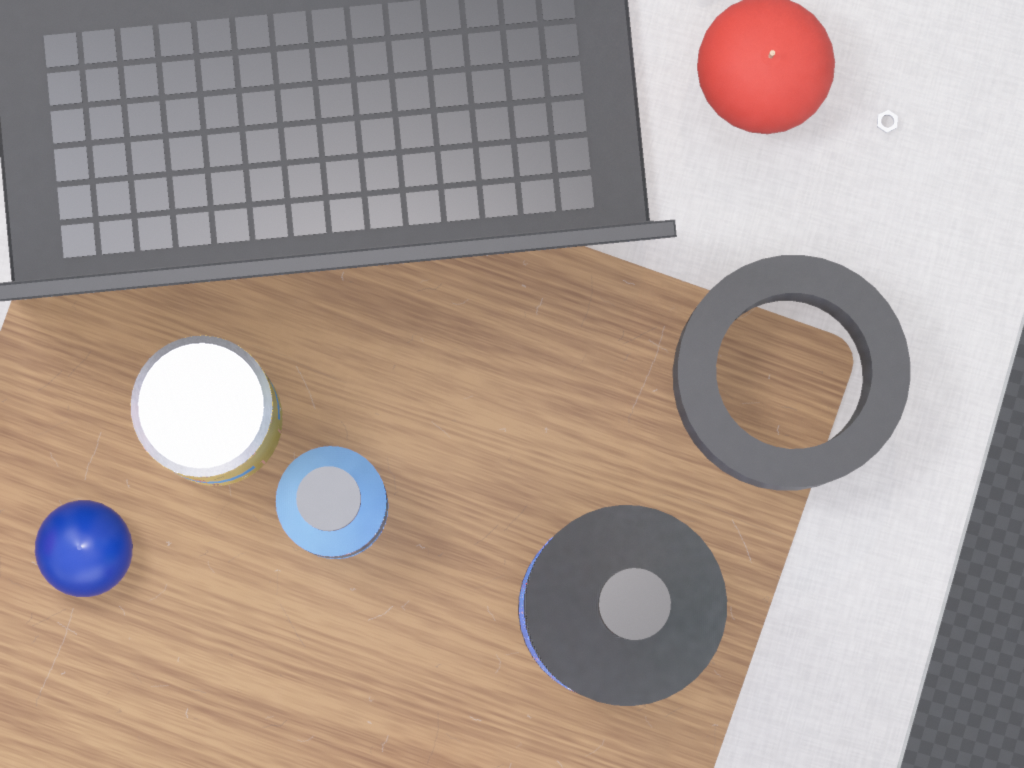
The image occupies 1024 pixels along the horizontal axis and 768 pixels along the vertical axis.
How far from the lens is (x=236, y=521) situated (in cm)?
199.5

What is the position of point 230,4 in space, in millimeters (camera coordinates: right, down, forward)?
(-140, -188, 1999)

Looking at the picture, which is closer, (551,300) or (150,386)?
(150,386)

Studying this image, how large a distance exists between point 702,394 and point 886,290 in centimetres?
12.1

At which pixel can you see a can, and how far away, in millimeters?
[206,411], 1876 millimeters

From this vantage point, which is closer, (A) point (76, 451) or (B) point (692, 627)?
(B) point (692, 627)

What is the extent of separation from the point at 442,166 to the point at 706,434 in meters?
0.189

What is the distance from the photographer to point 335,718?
199.0cm

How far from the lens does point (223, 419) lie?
1.876 meters

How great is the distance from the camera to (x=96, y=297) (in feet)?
6.564

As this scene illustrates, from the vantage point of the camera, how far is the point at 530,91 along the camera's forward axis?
6.552 ft

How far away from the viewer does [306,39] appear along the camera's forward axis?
1.997 metres

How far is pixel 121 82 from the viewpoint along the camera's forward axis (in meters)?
1.995

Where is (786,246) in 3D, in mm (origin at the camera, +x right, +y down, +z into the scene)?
(137, -69, 2009)

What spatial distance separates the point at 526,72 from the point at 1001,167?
0.242m

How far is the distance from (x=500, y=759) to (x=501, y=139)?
30.6 centimetres

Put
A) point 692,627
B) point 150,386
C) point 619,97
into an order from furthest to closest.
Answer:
point 619,97
point 150,386
point 692,627

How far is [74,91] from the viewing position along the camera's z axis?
1.994 meters
